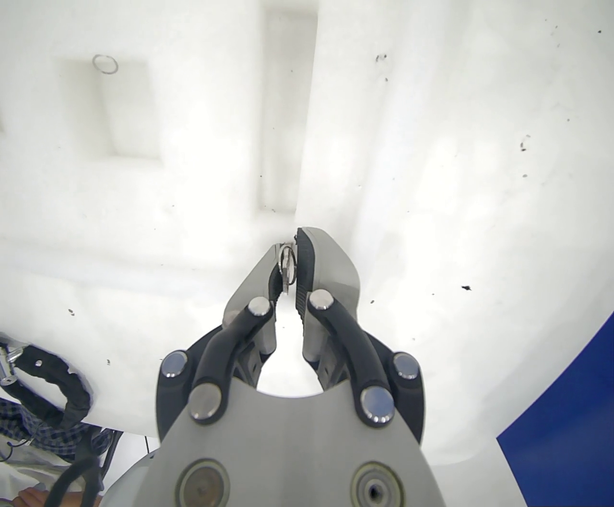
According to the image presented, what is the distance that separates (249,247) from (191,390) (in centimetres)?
9.5

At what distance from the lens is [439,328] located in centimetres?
20.6

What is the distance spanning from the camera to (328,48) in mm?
94

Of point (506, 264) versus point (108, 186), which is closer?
point (108, 186)

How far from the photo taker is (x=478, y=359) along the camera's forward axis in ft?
0.73

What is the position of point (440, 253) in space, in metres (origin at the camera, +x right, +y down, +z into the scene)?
(0.106, 0.005, 0.170)

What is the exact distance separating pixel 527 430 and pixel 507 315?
0.24 m

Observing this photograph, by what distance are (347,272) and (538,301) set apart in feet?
0.69

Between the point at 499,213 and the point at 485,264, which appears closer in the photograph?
the point at 499,213

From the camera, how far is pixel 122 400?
0.32 m

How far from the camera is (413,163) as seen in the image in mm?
138

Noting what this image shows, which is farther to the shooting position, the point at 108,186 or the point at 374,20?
the point at 108,186

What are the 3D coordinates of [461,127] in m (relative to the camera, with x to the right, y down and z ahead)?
(0.095, -0.069, 0.127)

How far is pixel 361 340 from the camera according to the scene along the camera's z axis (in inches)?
2.86

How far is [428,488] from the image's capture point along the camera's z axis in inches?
1.78

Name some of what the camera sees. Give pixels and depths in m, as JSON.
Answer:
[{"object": "key", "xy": [286, 270], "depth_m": 0.113}]

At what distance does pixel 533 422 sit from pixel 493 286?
263 millimetres

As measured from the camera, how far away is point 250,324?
81 millimetres
